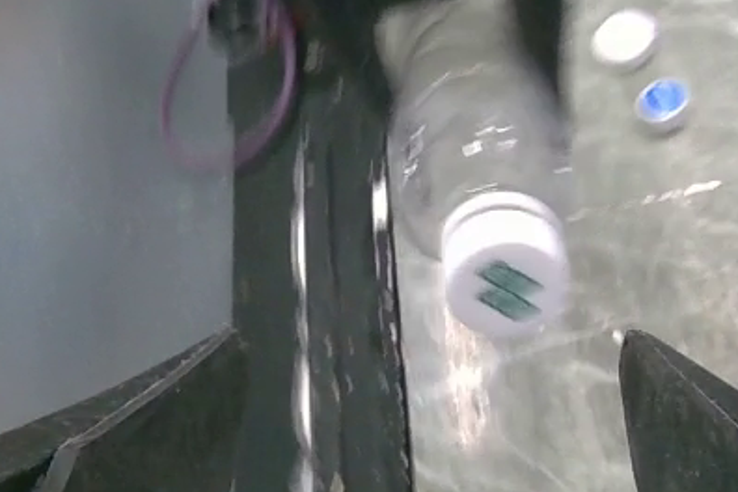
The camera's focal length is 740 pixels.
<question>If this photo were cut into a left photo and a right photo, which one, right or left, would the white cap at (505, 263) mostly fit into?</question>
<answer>Right</answer>
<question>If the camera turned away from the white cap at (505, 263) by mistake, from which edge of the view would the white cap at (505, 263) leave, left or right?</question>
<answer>Right</answer>
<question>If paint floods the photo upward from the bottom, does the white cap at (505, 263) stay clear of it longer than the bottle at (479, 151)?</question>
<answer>No</answer>
